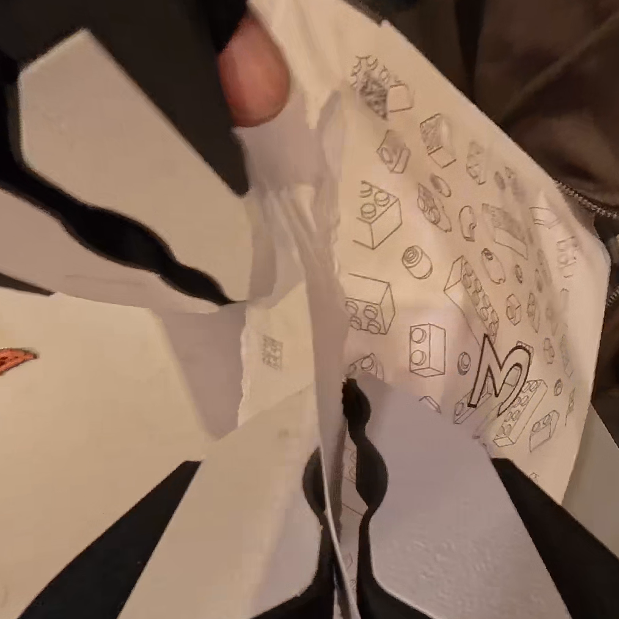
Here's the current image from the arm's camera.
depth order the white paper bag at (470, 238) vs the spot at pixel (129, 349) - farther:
spot at pixel (129, 349)
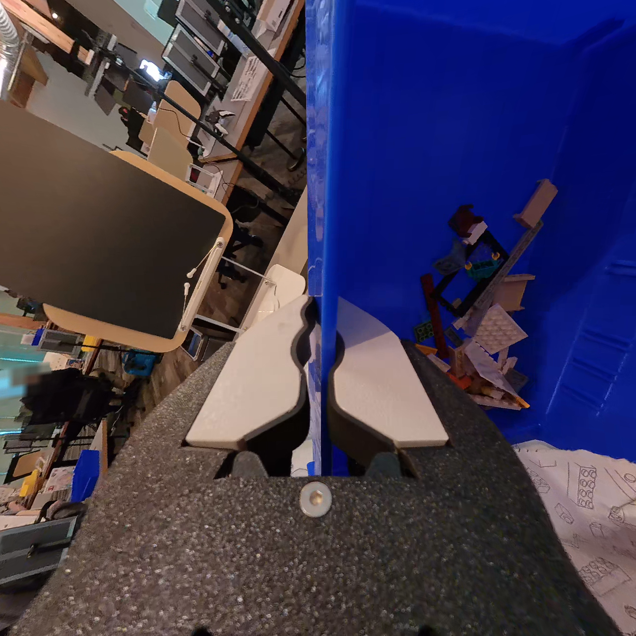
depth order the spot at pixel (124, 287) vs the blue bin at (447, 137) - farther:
spot at pixel (124, 287)
